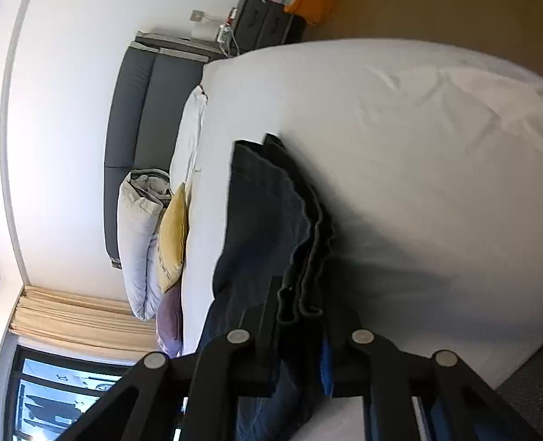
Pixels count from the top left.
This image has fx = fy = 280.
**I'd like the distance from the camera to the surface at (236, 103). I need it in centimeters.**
56.2 cm

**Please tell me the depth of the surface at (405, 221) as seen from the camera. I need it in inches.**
4.9 in

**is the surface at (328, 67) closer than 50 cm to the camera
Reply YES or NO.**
YES

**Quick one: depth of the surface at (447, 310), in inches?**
3.8 in

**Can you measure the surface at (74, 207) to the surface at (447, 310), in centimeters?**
286.6 cm

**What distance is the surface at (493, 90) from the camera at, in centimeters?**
8.2 cm

